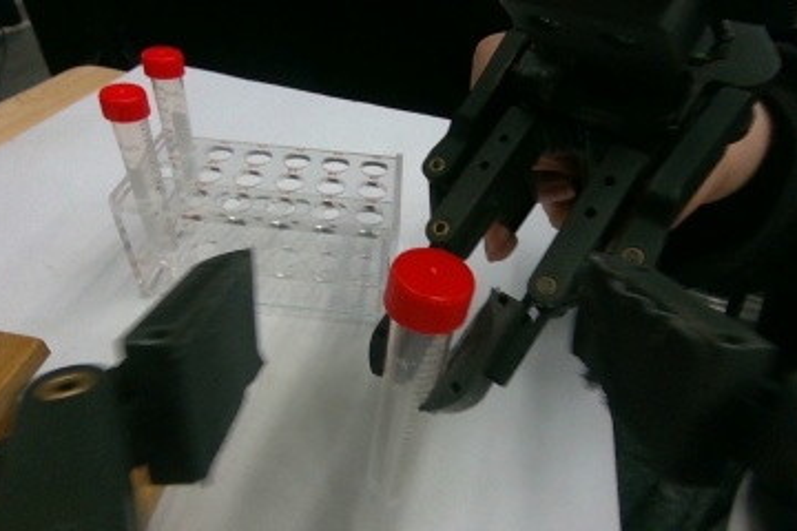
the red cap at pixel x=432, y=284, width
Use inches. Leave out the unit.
0.8
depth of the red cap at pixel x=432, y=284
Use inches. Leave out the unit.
4.4
